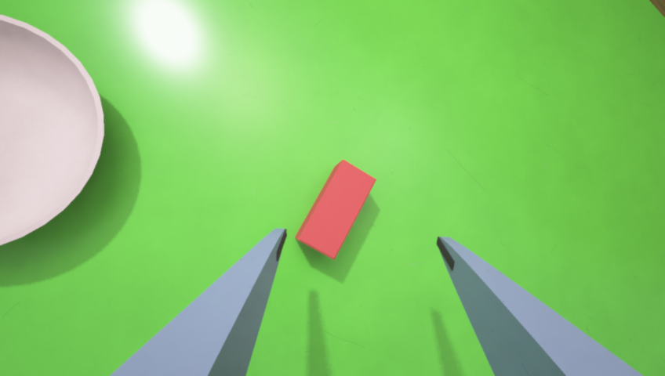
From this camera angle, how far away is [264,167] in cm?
21.3

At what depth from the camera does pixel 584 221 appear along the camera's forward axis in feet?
0.877

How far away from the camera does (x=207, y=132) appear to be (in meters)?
0.207

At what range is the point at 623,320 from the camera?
10.41 inches

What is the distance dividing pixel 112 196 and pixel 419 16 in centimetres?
27.6

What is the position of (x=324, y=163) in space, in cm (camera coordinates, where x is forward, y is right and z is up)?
(22.2, -0.6, 1.9)

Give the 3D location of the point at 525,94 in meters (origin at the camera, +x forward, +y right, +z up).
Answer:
(0.269, 0.177, 0.086)

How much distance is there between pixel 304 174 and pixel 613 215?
11.56 inches

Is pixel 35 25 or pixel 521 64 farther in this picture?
pixel 521 64

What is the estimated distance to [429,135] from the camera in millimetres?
244

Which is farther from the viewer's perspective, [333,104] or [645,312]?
[645,312]

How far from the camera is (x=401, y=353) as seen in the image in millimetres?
219

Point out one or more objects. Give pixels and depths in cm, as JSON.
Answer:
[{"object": "block", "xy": [336, 209], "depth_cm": 19.1}]

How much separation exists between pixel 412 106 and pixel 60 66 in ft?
0.788

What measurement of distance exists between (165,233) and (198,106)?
0.091 m

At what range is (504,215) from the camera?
0.250m

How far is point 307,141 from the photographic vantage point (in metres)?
0.221
